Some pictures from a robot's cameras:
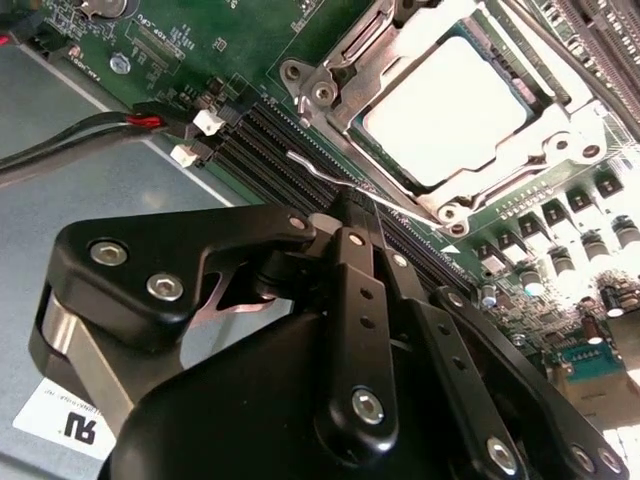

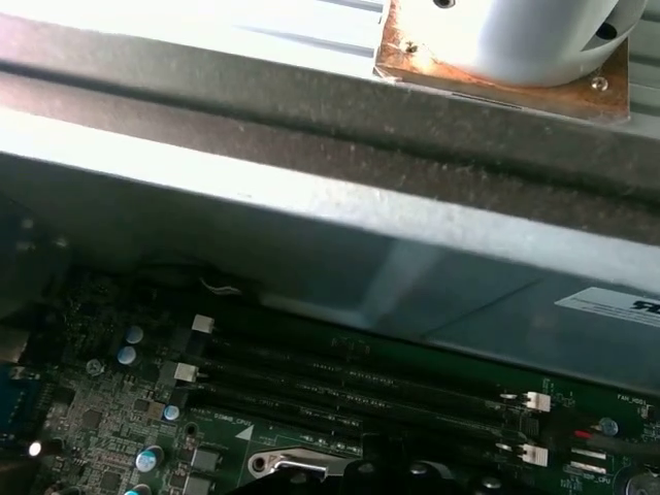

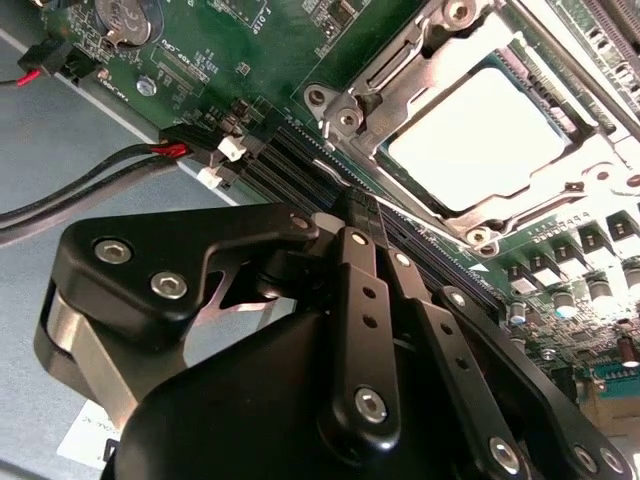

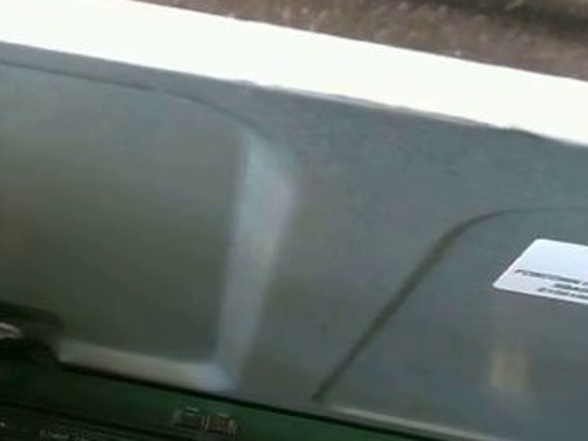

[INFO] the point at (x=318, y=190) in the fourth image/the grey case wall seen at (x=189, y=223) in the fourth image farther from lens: the grey case wall seen at (x=189, y=223) in the fourth image
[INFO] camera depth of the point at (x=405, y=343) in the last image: 12.6 cm
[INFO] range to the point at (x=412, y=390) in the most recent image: 15.2 cm
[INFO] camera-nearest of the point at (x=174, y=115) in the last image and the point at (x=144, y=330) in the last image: the point at (x=174, y=115) in the last image
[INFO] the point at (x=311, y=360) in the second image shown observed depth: 18.2 cm
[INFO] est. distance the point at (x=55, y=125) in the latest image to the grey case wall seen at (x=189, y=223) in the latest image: 2.8 cm
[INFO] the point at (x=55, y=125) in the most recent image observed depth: 8.3 cm
